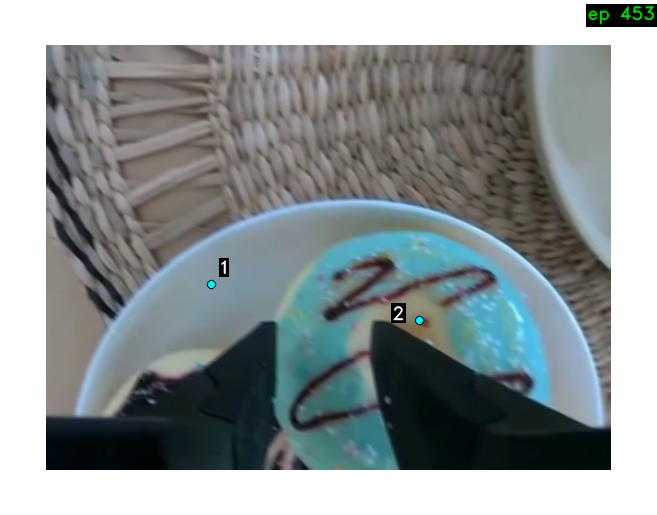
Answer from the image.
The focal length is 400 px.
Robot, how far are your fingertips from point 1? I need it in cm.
4.6cm
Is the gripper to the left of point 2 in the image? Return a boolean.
true
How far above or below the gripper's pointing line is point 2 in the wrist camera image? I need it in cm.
up 0.2cm
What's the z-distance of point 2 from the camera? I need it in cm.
11.5cm
